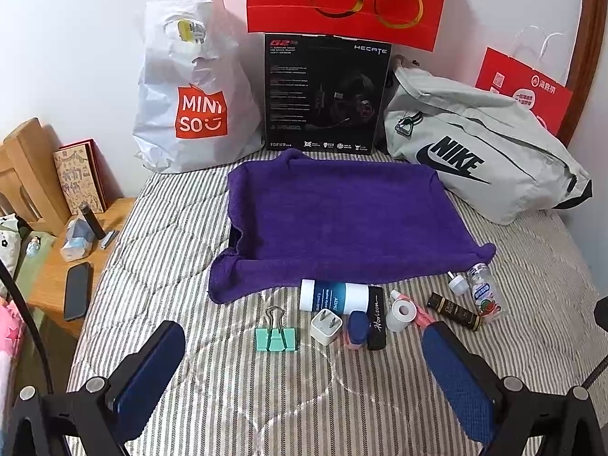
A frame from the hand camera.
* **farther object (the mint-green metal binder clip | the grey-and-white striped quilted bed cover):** the mint-green metal binder clip
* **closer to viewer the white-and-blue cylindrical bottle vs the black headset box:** the white-and-blue cylindrical bottle
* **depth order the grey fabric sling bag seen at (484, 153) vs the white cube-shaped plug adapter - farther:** the grey fabric sling bag
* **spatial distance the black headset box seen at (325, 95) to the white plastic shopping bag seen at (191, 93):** 9in
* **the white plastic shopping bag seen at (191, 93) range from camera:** 14in
